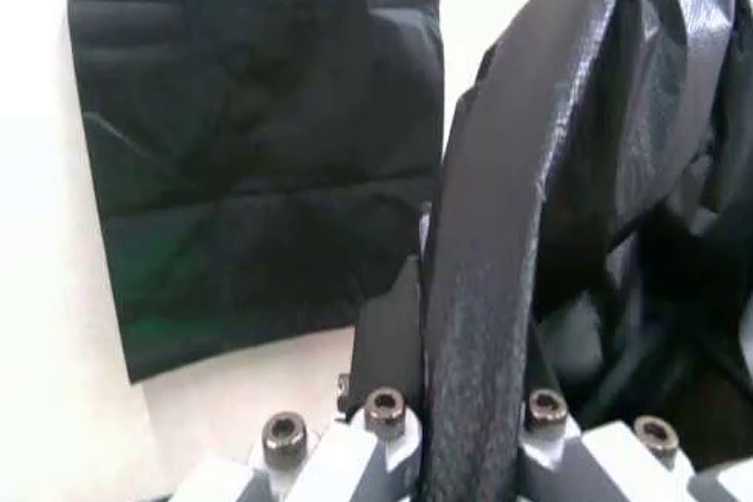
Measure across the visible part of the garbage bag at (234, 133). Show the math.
Real span ≈ 30.3 cm
Endpoints: (88, 155), (441, 104)
Apparent span = √((441 − 88)² + (155 − 104)²) = 357 px
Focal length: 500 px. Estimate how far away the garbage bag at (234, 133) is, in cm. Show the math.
Distance from the camera = focal length × real span / apparent span = 500 × 30.3 / 357 = 42.4 cm
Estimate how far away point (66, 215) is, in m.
0.403
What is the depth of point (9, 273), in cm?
40.3
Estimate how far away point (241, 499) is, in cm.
7.2
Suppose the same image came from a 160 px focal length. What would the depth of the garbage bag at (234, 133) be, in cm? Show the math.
Distance from the camera = focal length × real span / apparent span = 160 × 30.3 / 357 = 13.6 cm
